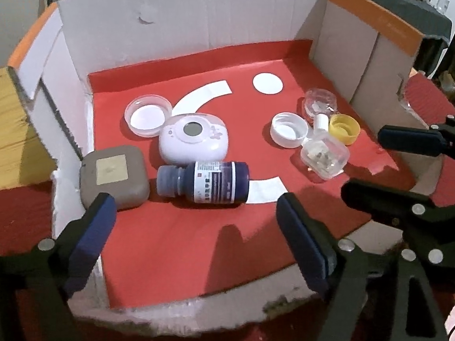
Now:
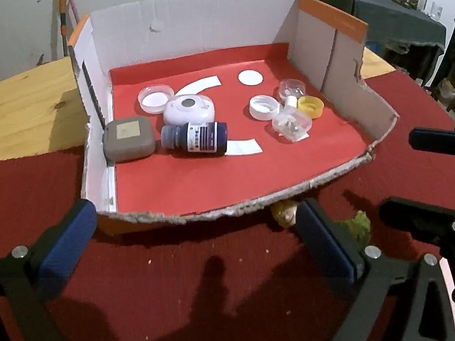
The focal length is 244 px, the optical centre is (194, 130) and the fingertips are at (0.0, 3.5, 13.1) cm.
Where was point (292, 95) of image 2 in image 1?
[322, 113]
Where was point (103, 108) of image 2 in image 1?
[78, 134]
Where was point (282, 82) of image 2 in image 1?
[308, 93]
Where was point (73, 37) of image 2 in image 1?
[21, 48]
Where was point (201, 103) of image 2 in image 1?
[210, 131]
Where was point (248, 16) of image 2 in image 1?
[265, 4]
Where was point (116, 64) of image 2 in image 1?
[96, 66]
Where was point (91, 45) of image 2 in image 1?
[59, 46]
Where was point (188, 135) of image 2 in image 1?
[195, 183]
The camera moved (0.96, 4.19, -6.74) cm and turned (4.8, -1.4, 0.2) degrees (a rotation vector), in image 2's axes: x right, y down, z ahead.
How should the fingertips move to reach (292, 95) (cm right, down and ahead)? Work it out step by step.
Same point in image 1: (322, 113)
Lens distortion: too large to triangulate
Depth ~ 27.5 cm
Right of the camera ~ 11.7 cm
Down from the camera ~ -4.2 cm
Offset = (right, down, depth) - fingertips = (11.7, -4.2, 27.5) - (0.0, 3.5, 13.1) = (11.7, -7.7, 14.4) cm
Between the fingers? no
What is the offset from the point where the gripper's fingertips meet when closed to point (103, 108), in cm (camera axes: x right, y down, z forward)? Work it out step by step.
Same point in image 1: (78, 134)
Lens distortion: noticeable, but triangulation still works here
Without the rotation = (78, 134) rotated by (-4.8, 1.4, -0.2) degrees = (85, 155)
Parallax in y = 155 - 108 = 47 px
Pixels from centre = 155 - 130 = 25 px
Depth = (focal length * move down - pixels from centre * move ahead) / parallax = (244 * 4.19 - 25 * (-6.74)) / 47 = (1022.36 - (-168.5)) / 47 = 1190.86 / 47 = 25.3 cm
Right of the camera ~ -10.0 cm
Down from the camera ~ -2.4 cm
Offset = (right, down, depth) - fingertips = (-10.0, -2.4, 25.3) - (0.0, 3.5, 13.1) = (-10.0, -5.9, 12.2) cm
Between the fingers? no
